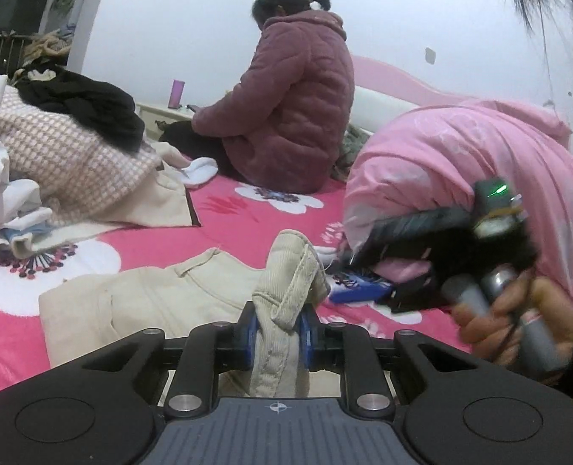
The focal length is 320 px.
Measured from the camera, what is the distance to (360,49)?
1380mm

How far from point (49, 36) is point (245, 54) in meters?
1.369

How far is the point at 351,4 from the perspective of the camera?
4.375ft

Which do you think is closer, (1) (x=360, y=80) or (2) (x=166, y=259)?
(2) (x=166, y=259)

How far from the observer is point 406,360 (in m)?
0.078

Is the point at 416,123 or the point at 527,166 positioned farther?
the point at 416,123

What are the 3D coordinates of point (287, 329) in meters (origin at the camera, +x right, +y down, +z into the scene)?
(0.000, 0.037, 0.117)

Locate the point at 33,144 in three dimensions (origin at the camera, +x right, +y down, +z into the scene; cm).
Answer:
(-32.9, -11.7, 30.5)

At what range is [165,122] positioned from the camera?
148.4 cm

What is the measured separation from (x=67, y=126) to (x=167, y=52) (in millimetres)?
1577

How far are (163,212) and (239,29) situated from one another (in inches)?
58.38

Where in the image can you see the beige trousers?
(176, 297)

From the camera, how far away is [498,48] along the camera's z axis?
1.089 metres

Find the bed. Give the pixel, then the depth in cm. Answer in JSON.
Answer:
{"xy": [236, 212], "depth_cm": 62.4}

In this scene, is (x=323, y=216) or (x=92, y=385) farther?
(x=323, y=216)

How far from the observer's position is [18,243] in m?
0.273

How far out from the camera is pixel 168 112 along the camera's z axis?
1.465 m

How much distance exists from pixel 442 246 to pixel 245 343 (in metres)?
0.185

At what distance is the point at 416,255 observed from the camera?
0.770 ft
